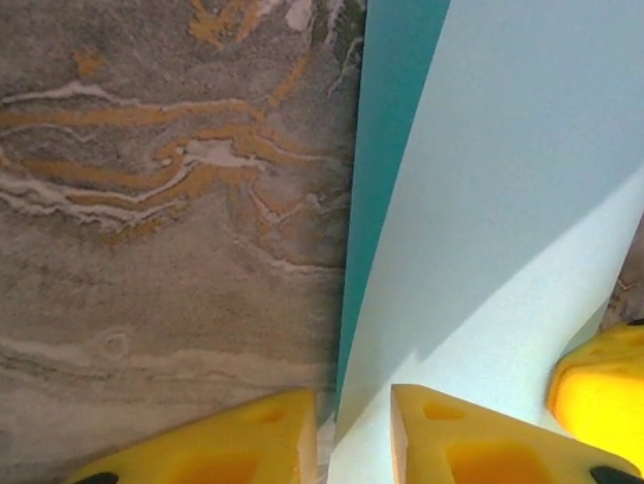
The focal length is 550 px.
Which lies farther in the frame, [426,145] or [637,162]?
[637,162]

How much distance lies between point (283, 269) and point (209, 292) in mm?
12

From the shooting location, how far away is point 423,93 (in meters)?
0.091

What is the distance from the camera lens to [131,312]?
7.1cm

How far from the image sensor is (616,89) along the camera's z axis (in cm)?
12.9

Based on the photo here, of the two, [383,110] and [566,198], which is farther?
[566,198]

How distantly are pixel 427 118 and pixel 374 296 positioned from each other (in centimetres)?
3.3

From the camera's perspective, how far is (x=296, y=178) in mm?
80

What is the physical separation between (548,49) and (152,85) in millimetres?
83

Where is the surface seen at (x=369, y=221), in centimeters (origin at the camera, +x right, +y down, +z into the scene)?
(0.8, -0.3, 9.1)

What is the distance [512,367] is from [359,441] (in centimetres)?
4.9

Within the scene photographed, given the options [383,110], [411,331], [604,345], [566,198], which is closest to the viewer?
[383,110]

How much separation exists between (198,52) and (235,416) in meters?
0.050

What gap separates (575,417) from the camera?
139mm

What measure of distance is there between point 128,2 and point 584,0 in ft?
0.316

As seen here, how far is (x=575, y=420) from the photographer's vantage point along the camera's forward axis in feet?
0.457

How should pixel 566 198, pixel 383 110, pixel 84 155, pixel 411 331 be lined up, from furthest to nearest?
pixel 566 198, pixel 411 331, pixel 383 110, pixel 84 155

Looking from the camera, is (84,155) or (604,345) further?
(604,345)

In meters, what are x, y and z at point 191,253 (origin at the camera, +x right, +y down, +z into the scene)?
(-0.017, 0.001, 0.073)

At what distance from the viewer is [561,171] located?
0.124 metres

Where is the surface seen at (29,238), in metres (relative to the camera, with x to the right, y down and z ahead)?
(-0.032, 0.000, 0.061)

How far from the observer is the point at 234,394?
0.278ft

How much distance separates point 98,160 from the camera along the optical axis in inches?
2.47
